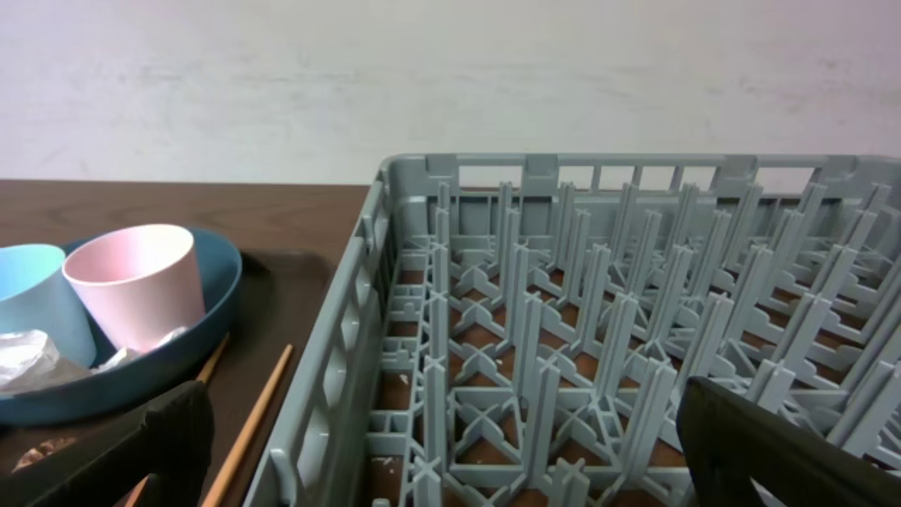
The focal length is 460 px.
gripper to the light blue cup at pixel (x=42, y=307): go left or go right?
Left, no doubt.
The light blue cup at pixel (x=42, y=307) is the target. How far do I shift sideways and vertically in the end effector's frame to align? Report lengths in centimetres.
The gripper should go 24.7 centimetres left and 7.5 centimetres down.
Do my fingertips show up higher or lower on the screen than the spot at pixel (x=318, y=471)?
In the image, the fingertips appear higher than the spot at pixel (x=318, y=471).
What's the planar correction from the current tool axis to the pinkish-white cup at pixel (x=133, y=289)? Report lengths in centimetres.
It's 19.1 centimetres left and 6.4 centimetres down.
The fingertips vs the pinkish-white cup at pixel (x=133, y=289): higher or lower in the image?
In the image, the fingertips appear lower than the pinkish-white cup at pixel (x=133, y=289).
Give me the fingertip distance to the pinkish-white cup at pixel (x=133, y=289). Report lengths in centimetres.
Approximately 26.2 centimetres.
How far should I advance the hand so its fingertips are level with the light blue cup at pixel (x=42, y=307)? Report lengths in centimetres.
16.3 centimetres forward.
